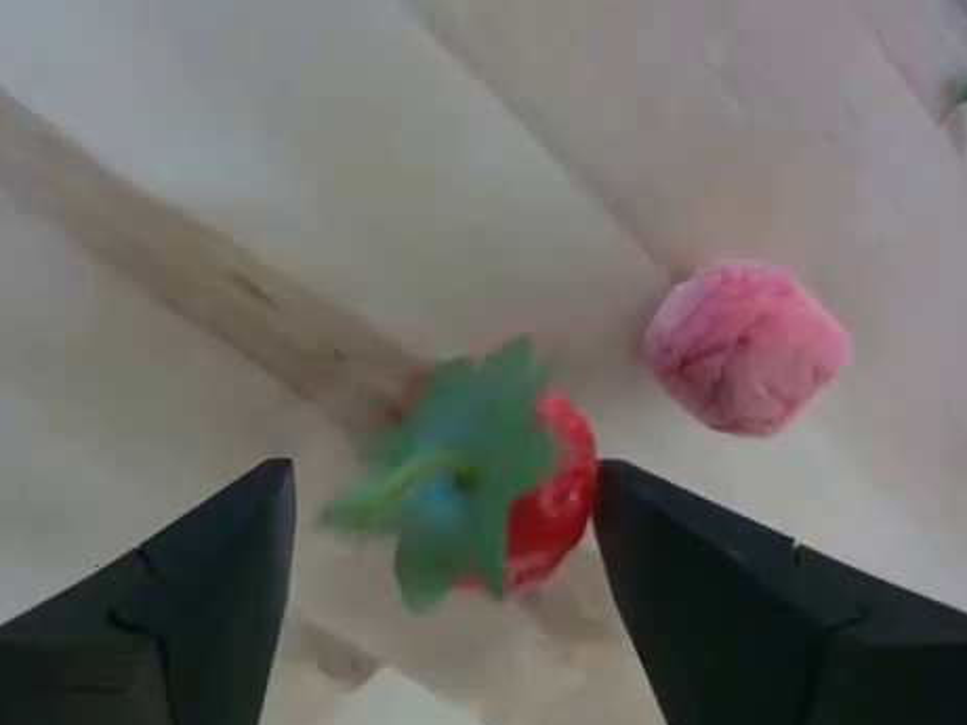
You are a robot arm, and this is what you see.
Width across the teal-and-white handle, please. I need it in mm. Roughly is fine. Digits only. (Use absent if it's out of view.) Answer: absent
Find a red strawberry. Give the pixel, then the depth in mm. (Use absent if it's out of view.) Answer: (518, 490), 99 mm
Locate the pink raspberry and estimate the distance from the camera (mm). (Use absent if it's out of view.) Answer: (747, 345), 97 mm
